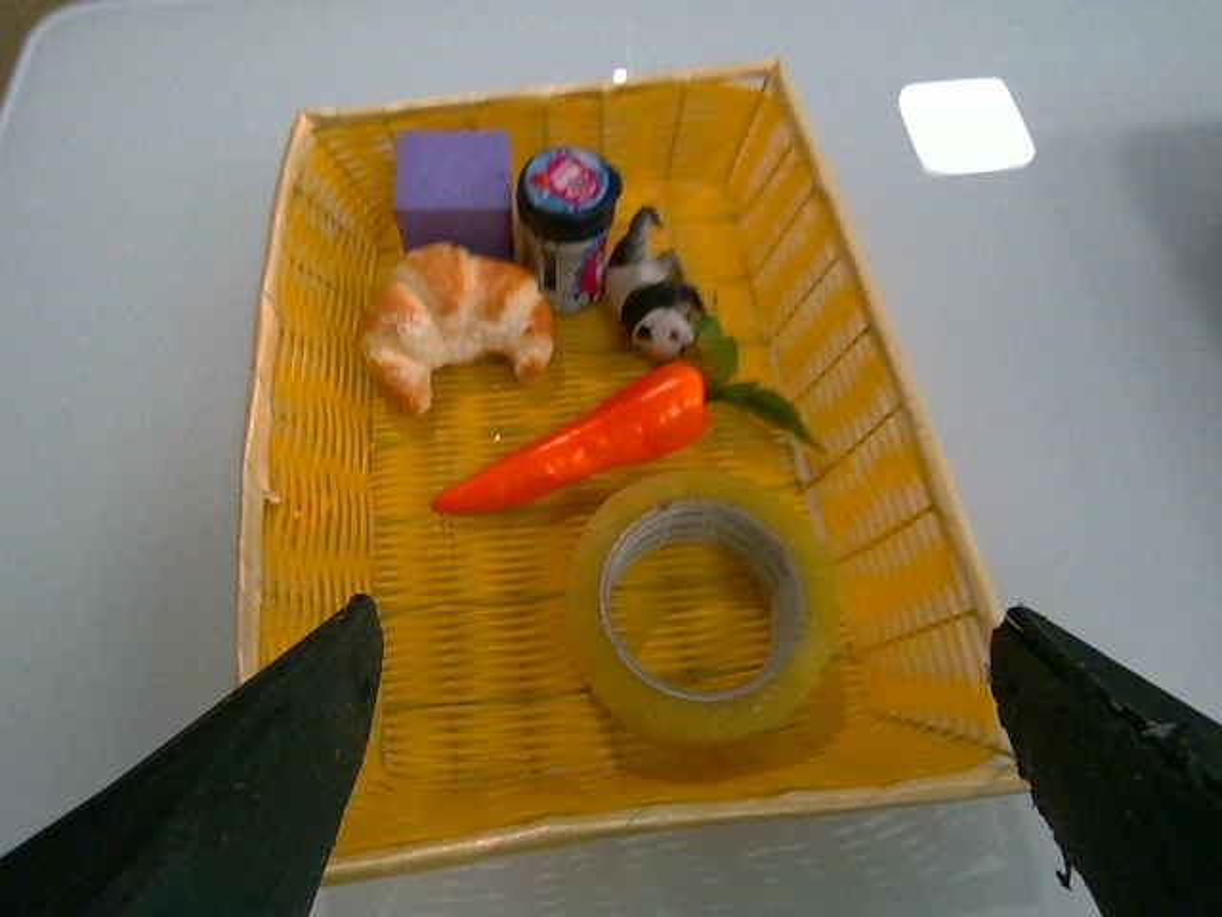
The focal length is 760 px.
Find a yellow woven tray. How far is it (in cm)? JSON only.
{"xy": [493, 755], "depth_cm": 31.7}
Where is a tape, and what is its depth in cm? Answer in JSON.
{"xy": [680, 507], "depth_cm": 31.8}
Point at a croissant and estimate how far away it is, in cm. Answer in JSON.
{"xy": [451, 304], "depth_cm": 36.9}
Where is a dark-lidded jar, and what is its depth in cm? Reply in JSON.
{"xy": [569, 190], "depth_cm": 35.3}
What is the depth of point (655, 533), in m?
0.34
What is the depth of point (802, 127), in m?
0.41
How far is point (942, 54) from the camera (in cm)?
54.9
